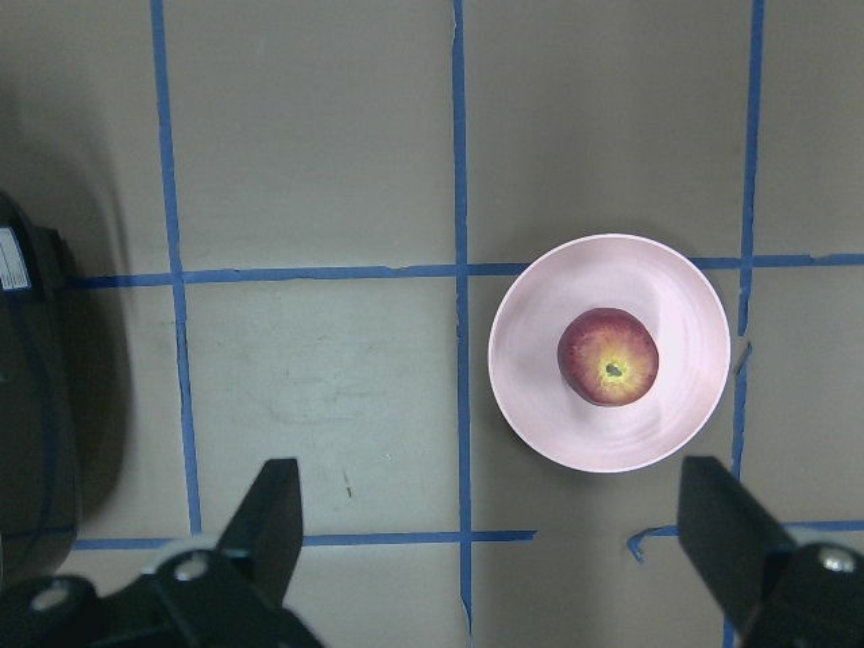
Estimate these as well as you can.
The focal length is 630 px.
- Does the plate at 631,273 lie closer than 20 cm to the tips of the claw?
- no
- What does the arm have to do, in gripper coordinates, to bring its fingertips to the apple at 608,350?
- right: 10.3 cm, down: 4.5 cm and forward: 30.4 cm
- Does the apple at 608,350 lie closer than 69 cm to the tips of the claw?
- yes
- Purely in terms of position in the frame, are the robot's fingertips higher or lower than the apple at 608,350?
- lower
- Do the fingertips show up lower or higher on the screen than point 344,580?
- higher
